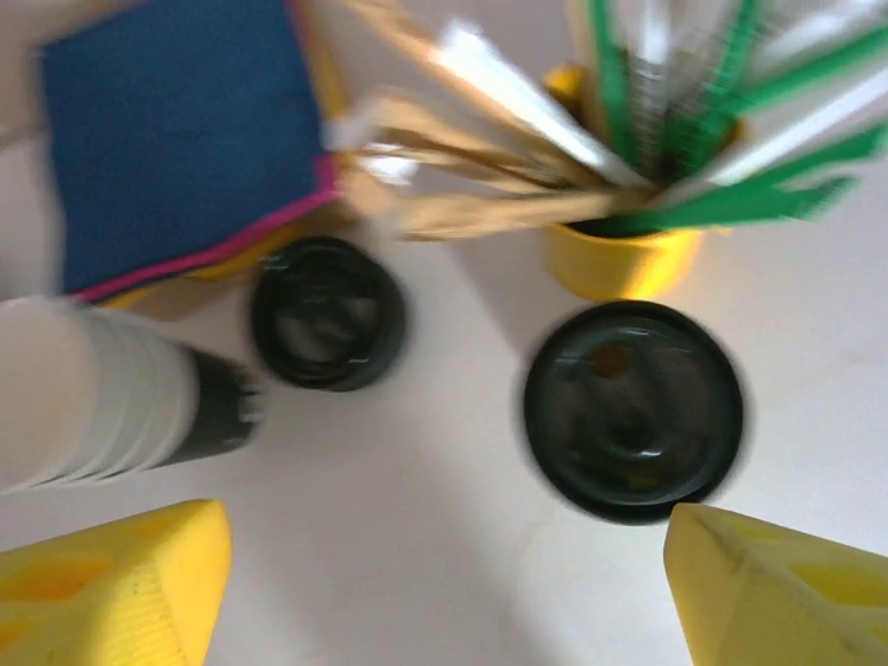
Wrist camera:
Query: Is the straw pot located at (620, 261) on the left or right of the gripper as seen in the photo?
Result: right
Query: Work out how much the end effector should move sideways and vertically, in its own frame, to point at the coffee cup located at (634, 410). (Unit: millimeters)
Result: right by 71mm and down by 47mm
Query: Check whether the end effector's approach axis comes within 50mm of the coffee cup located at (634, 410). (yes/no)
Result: no
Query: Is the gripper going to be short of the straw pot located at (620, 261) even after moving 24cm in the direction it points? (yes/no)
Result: no
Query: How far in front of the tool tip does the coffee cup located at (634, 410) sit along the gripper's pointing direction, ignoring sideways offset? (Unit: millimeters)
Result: 104mm
